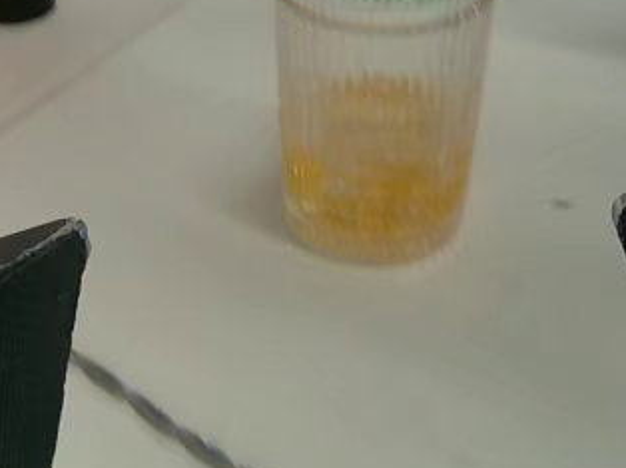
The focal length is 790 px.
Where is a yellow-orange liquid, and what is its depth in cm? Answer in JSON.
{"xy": [375, 152], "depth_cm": 24.4}
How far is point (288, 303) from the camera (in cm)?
26.5
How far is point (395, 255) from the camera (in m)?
0.272
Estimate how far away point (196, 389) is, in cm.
23.9
